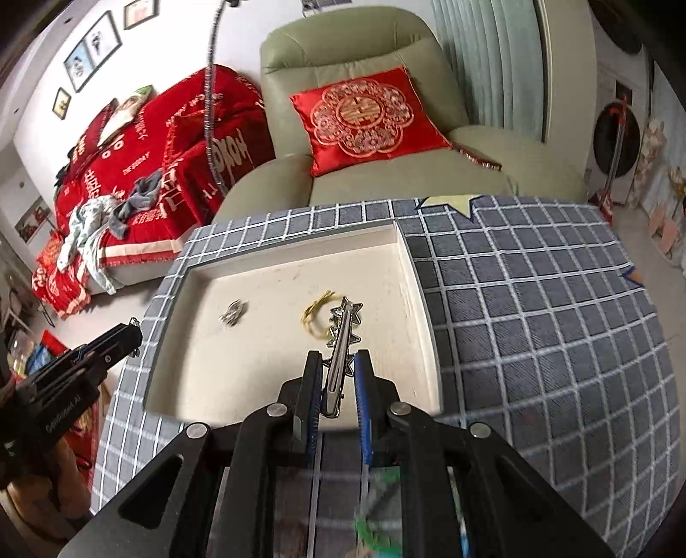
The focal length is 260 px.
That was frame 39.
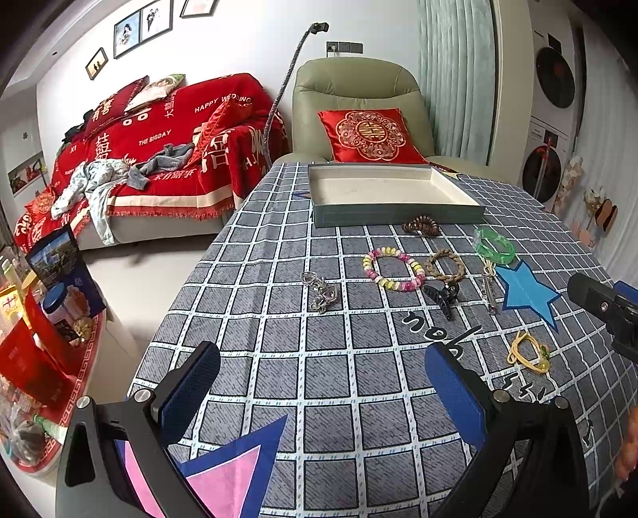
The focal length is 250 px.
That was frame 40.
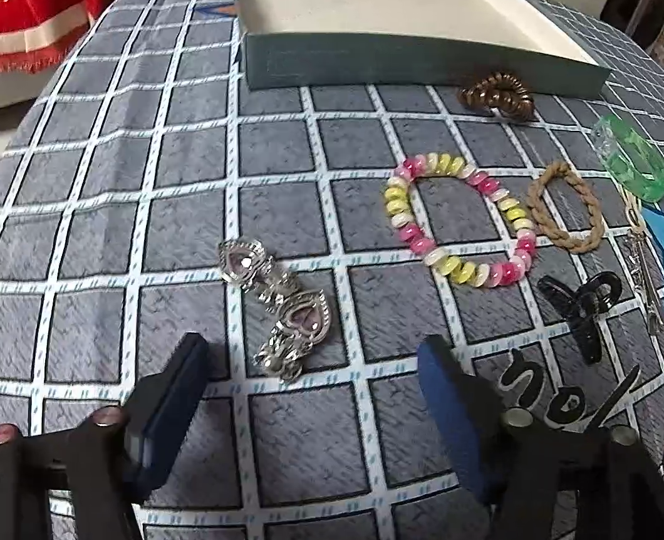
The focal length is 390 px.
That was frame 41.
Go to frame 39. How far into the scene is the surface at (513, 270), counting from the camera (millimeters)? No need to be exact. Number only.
245
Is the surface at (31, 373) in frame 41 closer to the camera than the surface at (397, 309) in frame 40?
Yes
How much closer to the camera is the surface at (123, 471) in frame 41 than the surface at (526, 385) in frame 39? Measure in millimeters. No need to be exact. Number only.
110
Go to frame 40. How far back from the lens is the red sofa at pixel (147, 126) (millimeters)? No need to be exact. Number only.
1199
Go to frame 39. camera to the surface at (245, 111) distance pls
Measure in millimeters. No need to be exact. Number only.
1029
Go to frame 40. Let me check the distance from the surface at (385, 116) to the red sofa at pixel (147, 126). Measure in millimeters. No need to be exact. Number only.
1600
